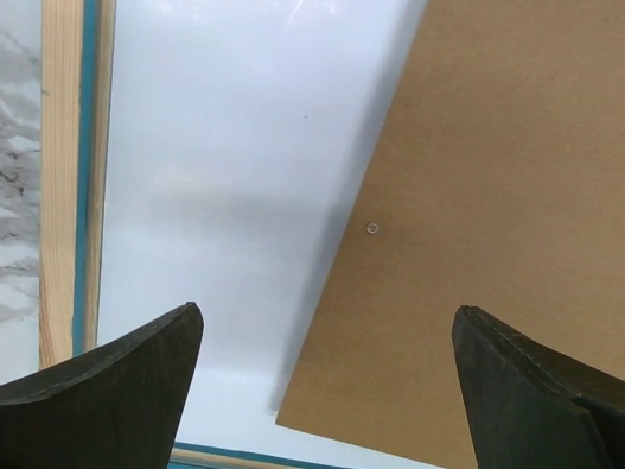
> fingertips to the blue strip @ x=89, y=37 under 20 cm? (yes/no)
yes
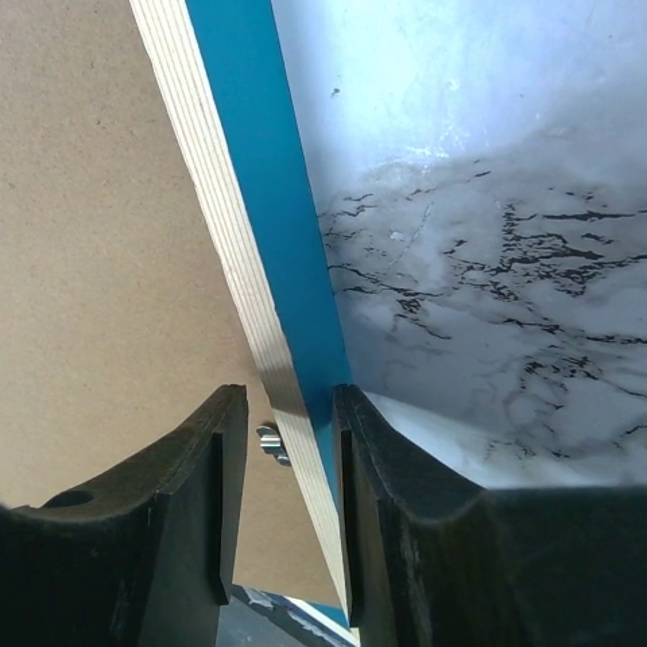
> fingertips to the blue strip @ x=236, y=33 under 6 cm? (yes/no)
no
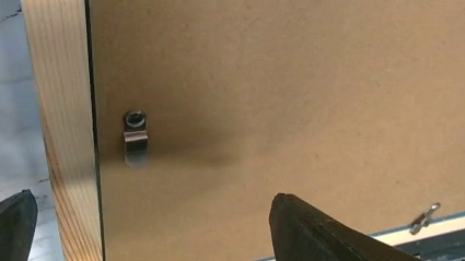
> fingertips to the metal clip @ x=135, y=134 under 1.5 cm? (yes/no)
no
